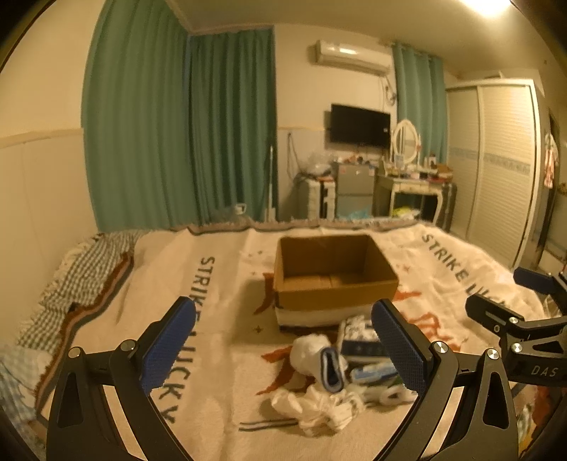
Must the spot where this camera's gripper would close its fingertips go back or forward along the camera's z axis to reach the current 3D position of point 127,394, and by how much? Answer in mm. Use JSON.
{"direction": "back", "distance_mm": 90}

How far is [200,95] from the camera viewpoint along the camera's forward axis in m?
1.845

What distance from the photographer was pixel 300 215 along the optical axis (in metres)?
2.272

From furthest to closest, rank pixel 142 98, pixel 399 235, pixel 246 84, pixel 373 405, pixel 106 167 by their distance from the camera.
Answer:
pixel 246 84
pixel 142 98
pixel 106 167
pixel 399 235
pixel 373 405

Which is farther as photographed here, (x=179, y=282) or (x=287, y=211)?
(x=287, y=211)

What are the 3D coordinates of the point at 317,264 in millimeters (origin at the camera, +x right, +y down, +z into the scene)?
(90, 63, 524)

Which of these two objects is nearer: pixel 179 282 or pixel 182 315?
pixel 182 315

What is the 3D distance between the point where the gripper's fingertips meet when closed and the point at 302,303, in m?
0.226

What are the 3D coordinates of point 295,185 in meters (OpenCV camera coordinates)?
(0.161, -0.569, 2.303)

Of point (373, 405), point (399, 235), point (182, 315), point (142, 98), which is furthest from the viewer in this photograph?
point (142, 98)

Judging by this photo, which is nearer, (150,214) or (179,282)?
(179,282)

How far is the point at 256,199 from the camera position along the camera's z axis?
238.7cm

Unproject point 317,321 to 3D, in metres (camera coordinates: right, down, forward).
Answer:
(0.064, 0.144, 0.360)

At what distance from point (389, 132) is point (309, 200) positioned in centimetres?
129.8

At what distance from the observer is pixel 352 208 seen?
80.06 inches

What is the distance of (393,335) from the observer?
83 millimetres

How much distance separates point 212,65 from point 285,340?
8.454 feet

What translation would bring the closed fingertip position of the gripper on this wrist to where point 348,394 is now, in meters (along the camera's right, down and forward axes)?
(0.080, 0.150, 0.073)

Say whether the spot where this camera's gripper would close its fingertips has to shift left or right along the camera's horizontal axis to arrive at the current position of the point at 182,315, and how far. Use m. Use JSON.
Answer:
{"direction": "left", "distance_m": 0.046}

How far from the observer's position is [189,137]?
1.960m

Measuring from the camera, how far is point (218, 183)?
2270mm

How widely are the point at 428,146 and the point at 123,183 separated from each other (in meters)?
3.044

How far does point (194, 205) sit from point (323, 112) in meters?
1.718

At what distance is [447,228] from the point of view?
2152mm

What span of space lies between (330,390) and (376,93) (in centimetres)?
271.9

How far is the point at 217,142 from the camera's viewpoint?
2107mm

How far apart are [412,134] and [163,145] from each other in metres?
2.597
